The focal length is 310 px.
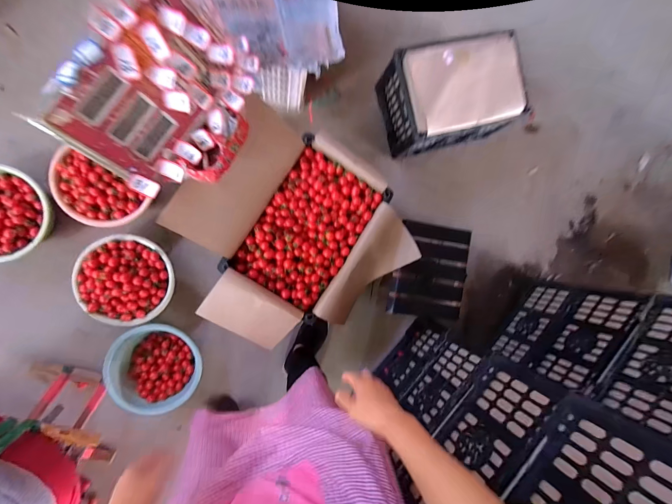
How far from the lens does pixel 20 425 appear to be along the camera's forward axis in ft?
2.105

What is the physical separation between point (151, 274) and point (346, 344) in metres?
0.680

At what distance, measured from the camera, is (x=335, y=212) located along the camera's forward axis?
32.95 inches

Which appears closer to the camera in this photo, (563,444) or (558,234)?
(563,444)

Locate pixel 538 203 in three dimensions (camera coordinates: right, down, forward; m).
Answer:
(0.800, -0.192, 1.247)

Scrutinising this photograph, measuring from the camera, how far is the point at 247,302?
776mm

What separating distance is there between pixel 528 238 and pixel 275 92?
3.493 ft

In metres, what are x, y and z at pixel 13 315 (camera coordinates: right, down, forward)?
(-1.030, 0.202, 1.001)

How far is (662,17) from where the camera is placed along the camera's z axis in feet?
3.643

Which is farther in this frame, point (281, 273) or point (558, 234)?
point (558, 234)

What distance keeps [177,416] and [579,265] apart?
1.598 metres

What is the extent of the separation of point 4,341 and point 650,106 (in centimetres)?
247.5

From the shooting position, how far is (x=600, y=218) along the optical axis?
1.266 metres

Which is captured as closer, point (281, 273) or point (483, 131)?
point (281, 273)

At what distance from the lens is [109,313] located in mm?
899

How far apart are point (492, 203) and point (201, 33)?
112.3cm

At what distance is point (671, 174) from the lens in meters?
1.282

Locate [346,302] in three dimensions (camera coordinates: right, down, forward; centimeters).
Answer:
(3.0, 14.4, 90.1)

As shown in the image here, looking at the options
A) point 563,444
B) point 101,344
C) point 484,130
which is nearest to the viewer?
point 563,444

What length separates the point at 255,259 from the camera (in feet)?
2.653

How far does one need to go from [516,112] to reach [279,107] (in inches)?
29.62

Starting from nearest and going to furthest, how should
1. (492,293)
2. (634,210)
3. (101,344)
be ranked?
(101,344)
(492,293)
(634,210)

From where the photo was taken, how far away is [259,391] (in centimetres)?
105.3
